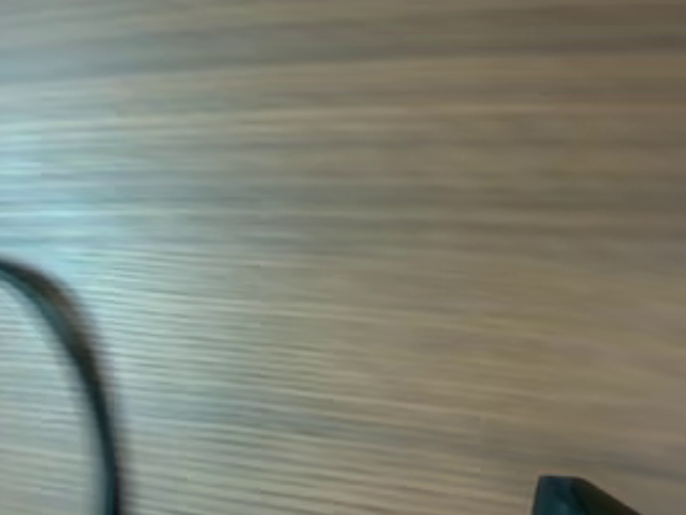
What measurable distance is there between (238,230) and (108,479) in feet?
0.262

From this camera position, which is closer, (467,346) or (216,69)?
(467,346)

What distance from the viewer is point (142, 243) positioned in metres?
0.211

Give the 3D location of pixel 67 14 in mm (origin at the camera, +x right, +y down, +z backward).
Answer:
(-88, -78, -226)

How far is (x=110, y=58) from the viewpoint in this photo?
0.724ft

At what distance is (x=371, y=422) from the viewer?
7.53 inches

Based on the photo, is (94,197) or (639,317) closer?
(639,317)

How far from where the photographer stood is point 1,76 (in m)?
0.230

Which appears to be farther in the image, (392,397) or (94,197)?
(94,197)

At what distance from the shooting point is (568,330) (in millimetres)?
184

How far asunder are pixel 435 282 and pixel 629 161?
0.054 meters

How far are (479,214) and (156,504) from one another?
11.6cm

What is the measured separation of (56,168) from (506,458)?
0.153 m

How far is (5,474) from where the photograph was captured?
21.2 cm

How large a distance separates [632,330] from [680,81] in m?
0.060

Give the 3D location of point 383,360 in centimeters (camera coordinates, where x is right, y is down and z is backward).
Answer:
(0.9, 2.6, -19.2)

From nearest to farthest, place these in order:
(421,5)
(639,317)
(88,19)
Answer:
1. (639,317)
2. (421,5)
3. (88,19)

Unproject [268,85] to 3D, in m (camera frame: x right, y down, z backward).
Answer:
(-0.021, -0.049, -0.208)

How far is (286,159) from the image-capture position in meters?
0.204

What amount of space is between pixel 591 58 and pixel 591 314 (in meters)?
0.063

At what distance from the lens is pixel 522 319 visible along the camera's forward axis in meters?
0.186

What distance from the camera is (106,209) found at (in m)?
0.215

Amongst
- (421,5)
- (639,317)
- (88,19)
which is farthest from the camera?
(88,19)
